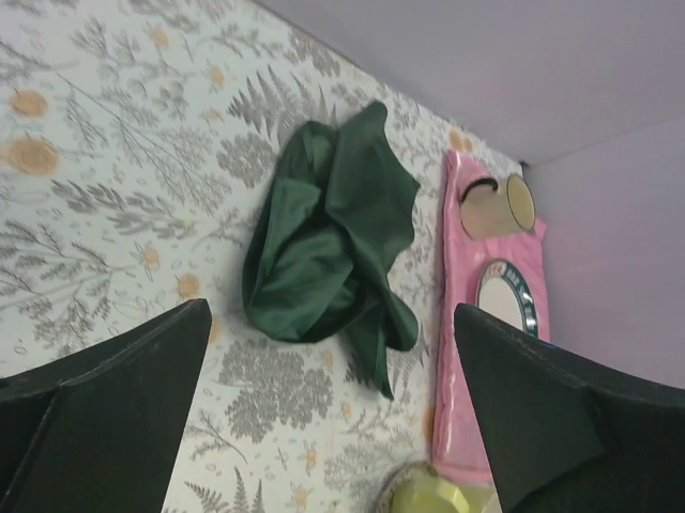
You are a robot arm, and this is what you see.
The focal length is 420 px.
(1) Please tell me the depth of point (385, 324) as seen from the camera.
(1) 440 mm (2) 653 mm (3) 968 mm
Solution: 1
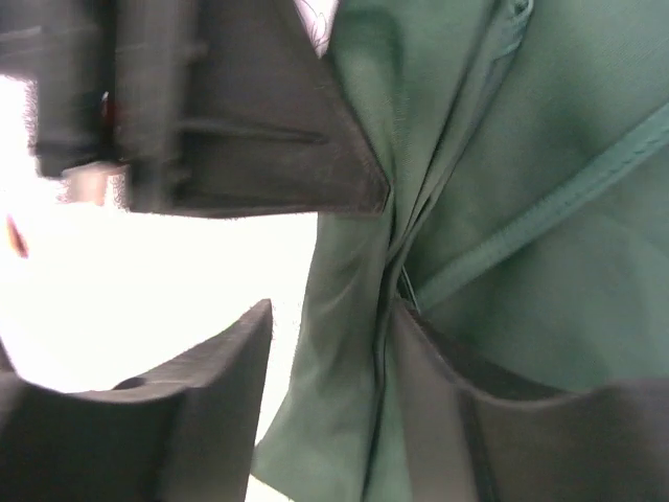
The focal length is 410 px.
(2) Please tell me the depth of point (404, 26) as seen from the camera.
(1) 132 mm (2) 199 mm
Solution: 1
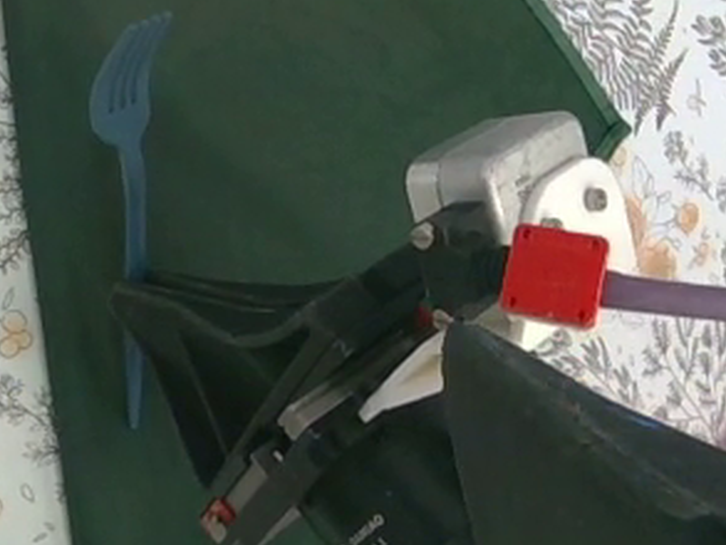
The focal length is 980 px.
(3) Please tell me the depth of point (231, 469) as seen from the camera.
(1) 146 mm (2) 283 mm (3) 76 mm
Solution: 2
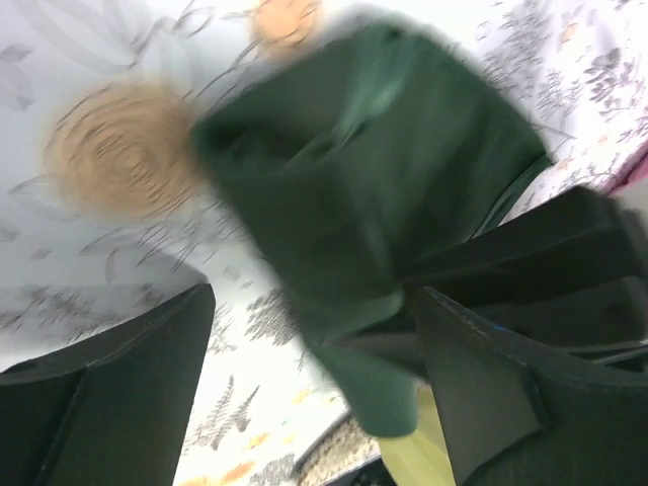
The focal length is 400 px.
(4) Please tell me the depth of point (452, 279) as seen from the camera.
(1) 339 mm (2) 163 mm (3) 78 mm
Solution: 2
